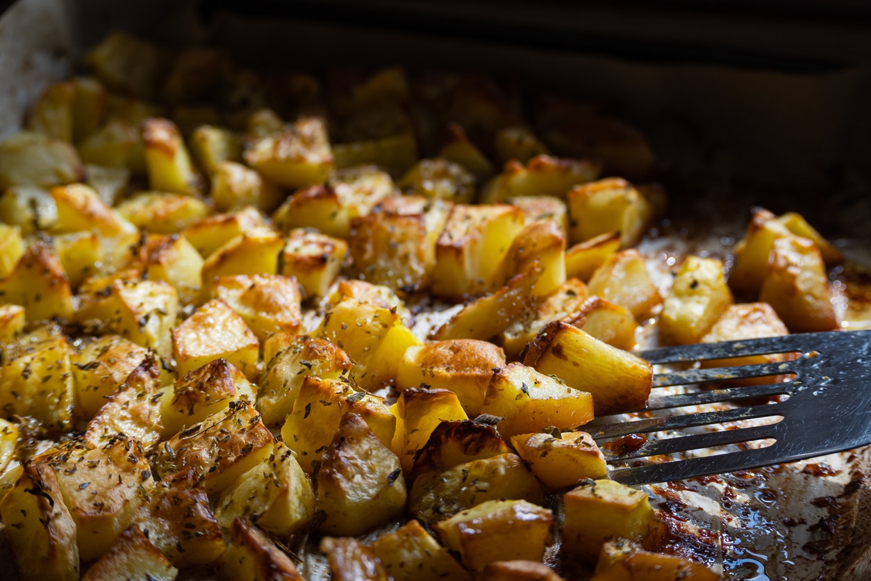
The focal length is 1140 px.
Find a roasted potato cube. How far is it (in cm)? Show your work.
Pixel: (473, 487)
Endpoints: (408, 499), (534, 477)
Apparent size = √((534 − 408)² + (499 − 477)²) = 128 px
Physical size ≈ 3.3 cm
Depth = focal length × physical size ÷ apparent size = 1140 × 3.3 ÷ 128 = 29.4 cm
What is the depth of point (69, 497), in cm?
29.1
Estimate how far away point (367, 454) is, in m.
0.297
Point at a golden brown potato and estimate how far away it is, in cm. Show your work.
Pixel: (592, 367)
Endpoints: (535, 339), (649, 395)
Apparent size = √((649 − 535)² + (395 − 339)²) = 127 px
Physical size ≈ 3.6 cm
Depth = focal length × physical size ÷ apparent size = 1140 × 3.6 ÷ 127 = 32.3 cm
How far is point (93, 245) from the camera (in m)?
0.391
